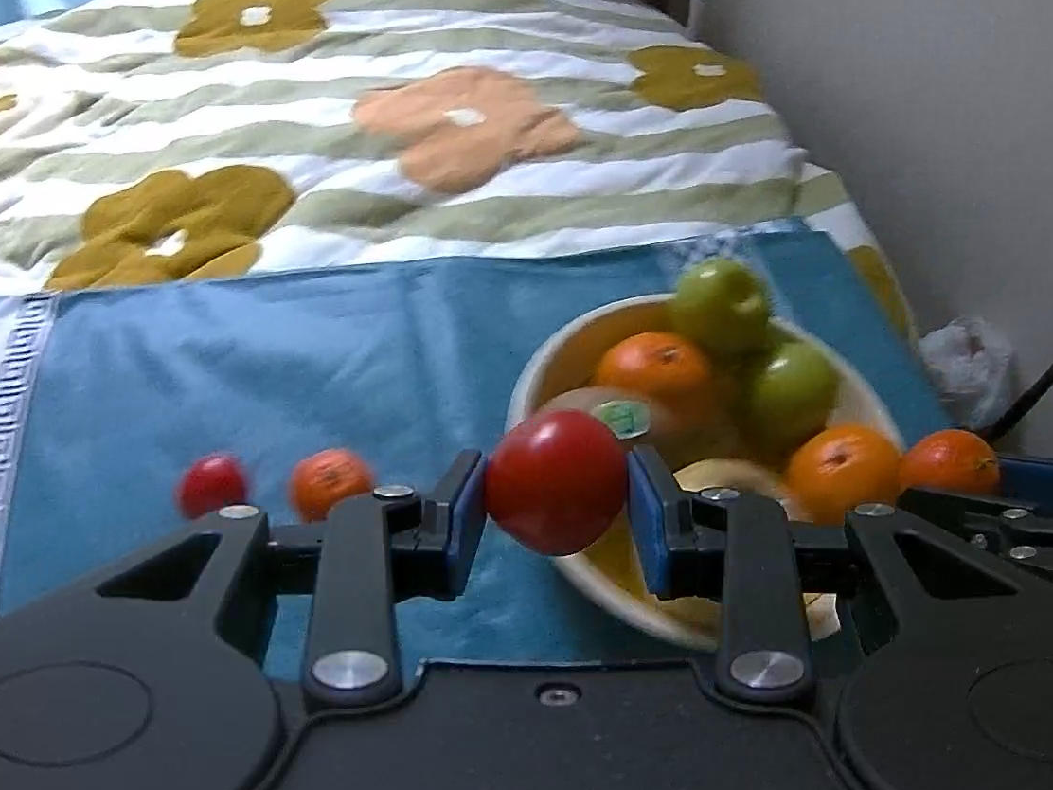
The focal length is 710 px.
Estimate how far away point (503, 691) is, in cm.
6.1
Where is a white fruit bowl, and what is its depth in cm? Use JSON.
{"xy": [544, 385], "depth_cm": 33.2}
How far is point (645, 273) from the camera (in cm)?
45.1
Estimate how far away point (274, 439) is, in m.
0.320
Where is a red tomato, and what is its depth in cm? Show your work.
Position in the image: (558, 479)
Edge pixels: (514, 538), (602, 423)
Apparent size = √((602 − 514)² + (538 − 423)²) = 145 px
Physical size ≈ 3.1 cm
Depth = focal length × physical size / apparent size = 710 × 3.1 / 145 = 15.2 cm
